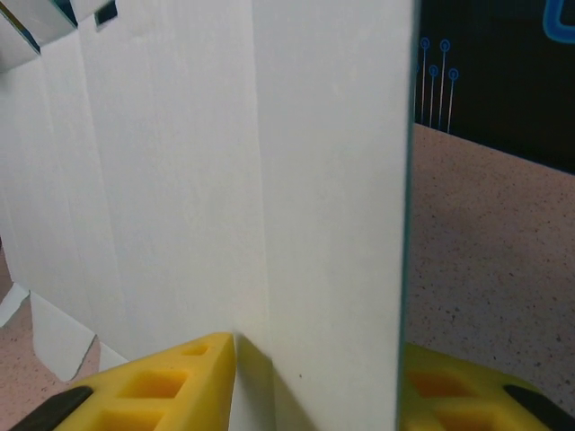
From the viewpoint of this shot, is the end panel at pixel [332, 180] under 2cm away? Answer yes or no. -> no
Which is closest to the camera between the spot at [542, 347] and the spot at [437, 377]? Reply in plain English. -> Looks like the spot at [437, 377].
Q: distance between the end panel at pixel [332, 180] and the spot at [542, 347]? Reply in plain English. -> roughly 32.5cm
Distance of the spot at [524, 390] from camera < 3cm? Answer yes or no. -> no
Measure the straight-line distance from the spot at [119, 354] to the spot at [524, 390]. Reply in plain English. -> My estimate is 16.6cm.
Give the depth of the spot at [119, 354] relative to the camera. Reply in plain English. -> Roughly 16.7cm.
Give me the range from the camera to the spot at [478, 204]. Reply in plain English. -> About 42.8cm.
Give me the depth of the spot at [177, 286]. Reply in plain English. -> The depth is 11.4cm.
